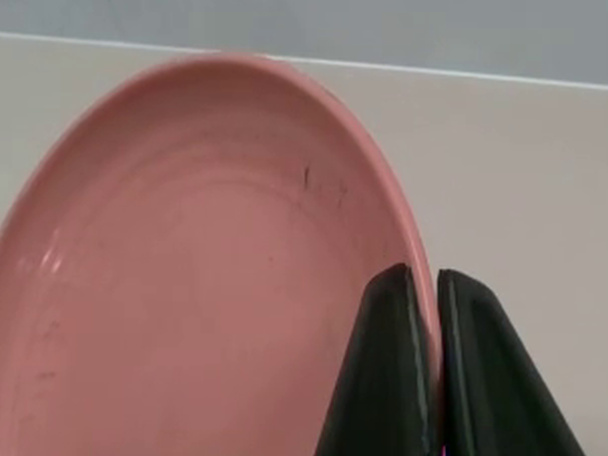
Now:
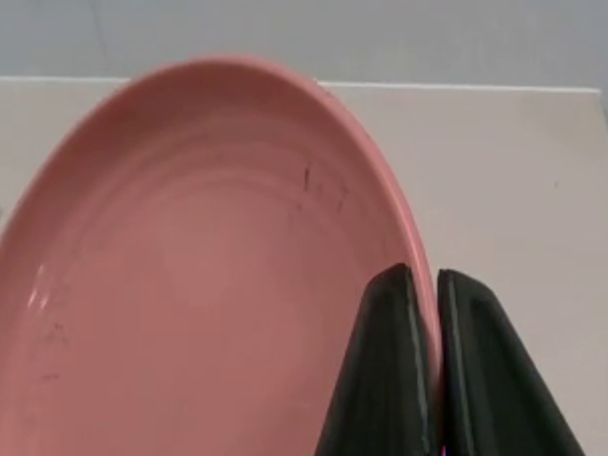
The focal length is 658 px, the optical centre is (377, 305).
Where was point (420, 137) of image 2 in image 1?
[475, 155]
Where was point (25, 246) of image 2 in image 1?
moved
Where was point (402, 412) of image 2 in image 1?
on the gripper
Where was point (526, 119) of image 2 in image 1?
out of view
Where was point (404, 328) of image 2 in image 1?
on the gripper
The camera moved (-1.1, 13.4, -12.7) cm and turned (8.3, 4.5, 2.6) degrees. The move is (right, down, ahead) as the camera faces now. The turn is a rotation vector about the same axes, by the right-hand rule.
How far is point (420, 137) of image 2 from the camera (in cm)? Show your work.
In image 1: (475, 155)
Lens distortion: small
Corrected for the turn = (475, 155) rotated by (-8.3, -4.5, -2.6) degrees = (416, 251)
Shift in y = 251 - 137 = 114 px
Pixels from centre = 251 - 305 = -54 px
Depth = (focal length * move down - pixels from centre * move ahead) / shift = (658 * 13.4 - (-54) * (-12.7)) / 114 = (8817.2 - 685.8) / 114 = 8131.4 / 114 = 71.3 cm
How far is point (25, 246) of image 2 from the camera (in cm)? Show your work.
In image 1: it moved, so can't triangulate
Depth ~ 19.3 cm
